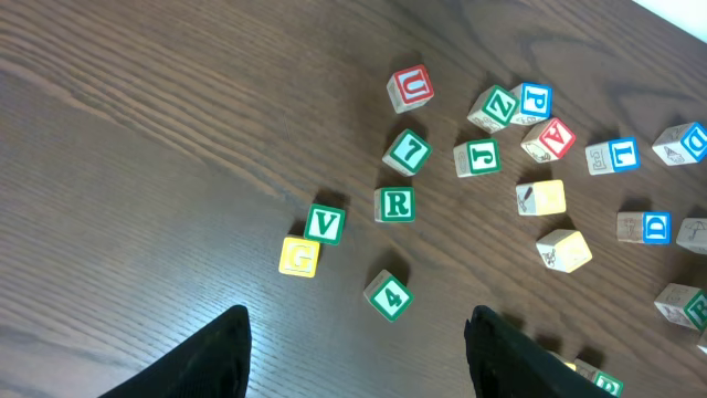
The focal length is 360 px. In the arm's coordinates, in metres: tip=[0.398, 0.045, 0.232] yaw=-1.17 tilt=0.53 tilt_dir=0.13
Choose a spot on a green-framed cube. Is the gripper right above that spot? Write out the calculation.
Green-framed cube: at (327, 217)
Spot straight below the gripper: (316, 253)
Offset right in the image ~ 0.008 m
Offset up in the image ~ 0.030 m
Image right, in the arm's axes = (cos(yaw), sin(yaw)) = (cos(-1.17), sin(-1.17)) = (0.390, -0.921)
Image up, in the arm's axes = (-sin(yaw), cos(yaw)) = (0.921, 0.390)
Move = offset right * image right + offset up * image up = 0.008 * (0.390, -0.921) + 0.030 * (0.921, 0.390) = (0.031, 0.004) m
Goal = tip + move = (0.398, 0.045) + (0.031, 0.004) = (0.429, 0.049) m
Distance to move = sqrt(0.031**2 + 0.004**2) = 0.031 m
Lined up (within 0.02 m)? 0.031 >= 0.02, so no
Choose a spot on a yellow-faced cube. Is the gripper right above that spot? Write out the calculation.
Yellow-faced cube: at (298, 258)
Spot straight below the gripper: (316, 253)
Offset right in the image ~ -0.015 m
Offset up in the image ~ -0.005 m
Image right, in the arm's axes = (cos(yaw), sin(yaw)) = (cos(-1.17), sin(-1.17)) = (0.390, -0.921)
Image up, in the arm's axes = (-sin(yaw), cos(yaw)) = (0.921, 0.390)
Move = offset right * image right + offset up * image up = -0.015 * (0.390, -0.921) + (-0.005) * (0.921, 0.390) = (-0.010, 0.012) m
Goal = tip + move = (0.398, 0.045) + (-0.010, 0.012) = (0.388, 0.057) m
Distance to move = sqrt((-0.010)**2 + 0.012**2) = 0.016 m
Lined up (within 0.02 m)? 0.016 < 0.02, so yes
